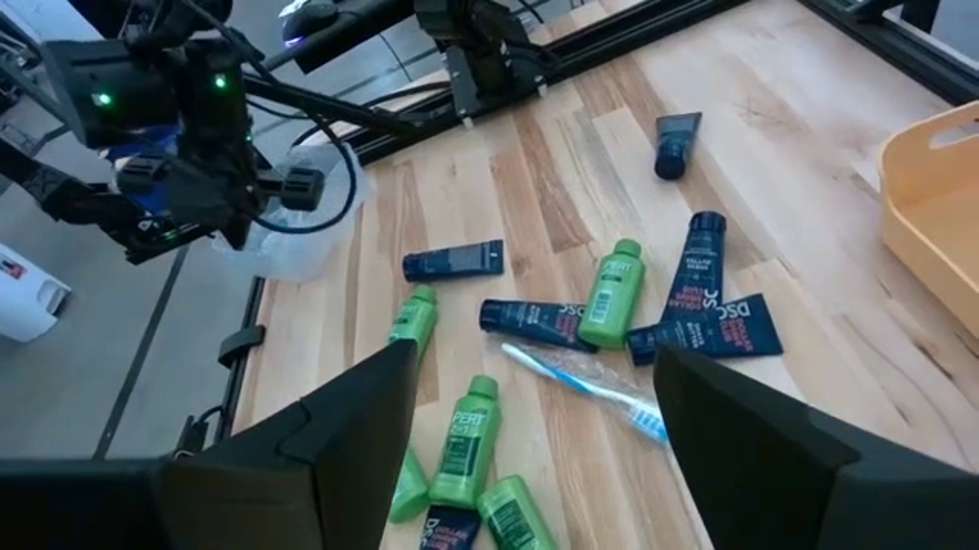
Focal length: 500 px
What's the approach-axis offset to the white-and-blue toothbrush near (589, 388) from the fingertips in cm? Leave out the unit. 23.3
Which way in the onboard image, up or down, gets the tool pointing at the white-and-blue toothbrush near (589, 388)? down
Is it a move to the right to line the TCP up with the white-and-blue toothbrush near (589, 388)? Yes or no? Yes
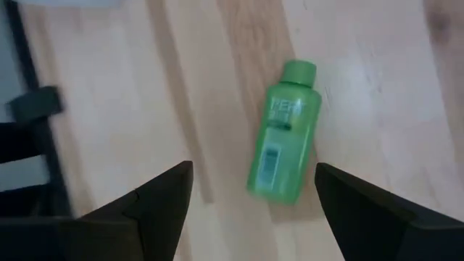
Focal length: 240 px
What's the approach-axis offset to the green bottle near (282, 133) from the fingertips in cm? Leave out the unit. 5.0
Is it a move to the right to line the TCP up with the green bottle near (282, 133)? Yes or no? Yes
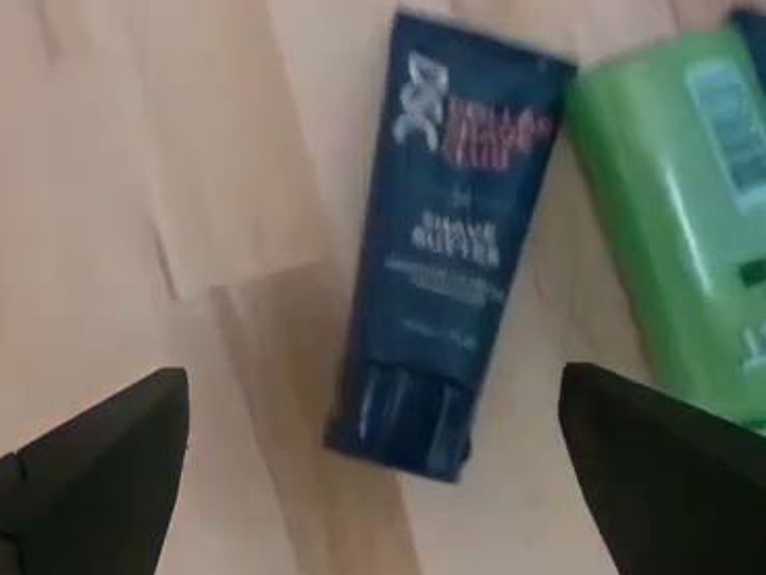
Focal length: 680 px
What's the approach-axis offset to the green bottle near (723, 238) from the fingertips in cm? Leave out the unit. 3.2
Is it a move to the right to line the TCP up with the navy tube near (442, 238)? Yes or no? Yes
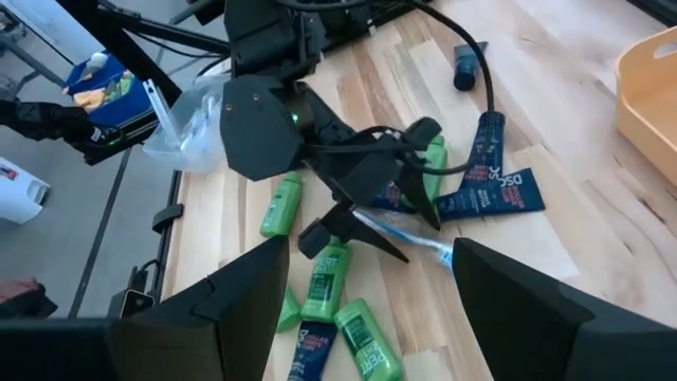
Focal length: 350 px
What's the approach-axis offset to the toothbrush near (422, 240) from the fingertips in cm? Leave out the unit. 23.5
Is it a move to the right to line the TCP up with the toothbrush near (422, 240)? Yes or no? Yes
